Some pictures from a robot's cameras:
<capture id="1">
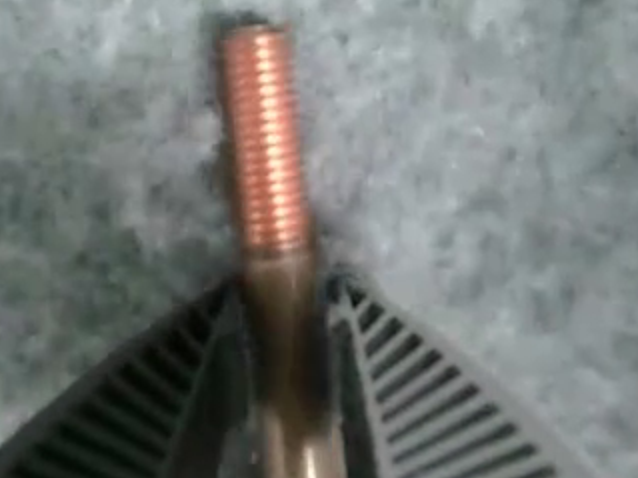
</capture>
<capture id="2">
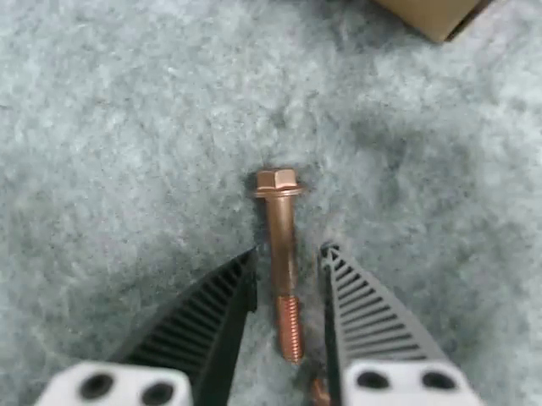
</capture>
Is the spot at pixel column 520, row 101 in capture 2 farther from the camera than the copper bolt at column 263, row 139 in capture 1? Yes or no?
yes
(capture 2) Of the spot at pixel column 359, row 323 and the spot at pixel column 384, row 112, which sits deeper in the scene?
the spot at pixel column 384, row 112
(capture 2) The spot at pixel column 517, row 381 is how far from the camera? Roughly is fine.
14 centimeters
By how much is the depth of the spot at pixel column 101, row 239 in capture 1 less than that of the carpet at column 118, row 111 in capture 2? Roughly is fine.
3 centimeters
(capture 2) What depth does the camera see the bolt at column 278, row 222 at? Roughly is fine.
14 centimeters
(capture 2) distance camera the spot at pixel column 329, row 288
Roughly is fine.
11 centimeters
